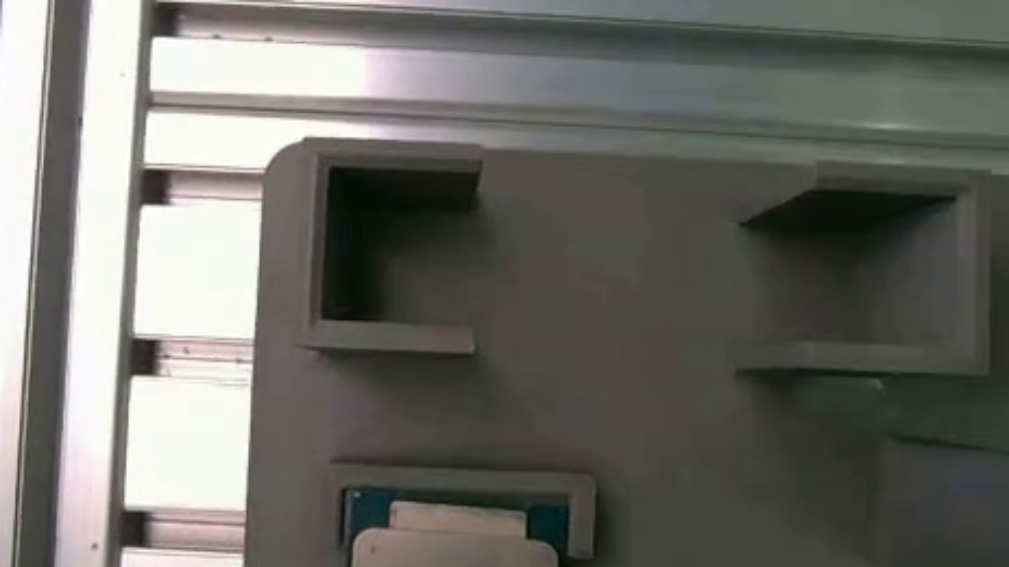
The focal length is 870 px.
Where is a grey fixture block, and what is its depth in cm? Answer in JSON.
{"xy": [872, 251], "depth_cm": 18.8}
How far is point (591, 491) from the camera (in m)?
0.183
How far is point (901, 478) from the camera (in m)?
0.188
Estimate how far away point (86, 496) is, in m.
0.201
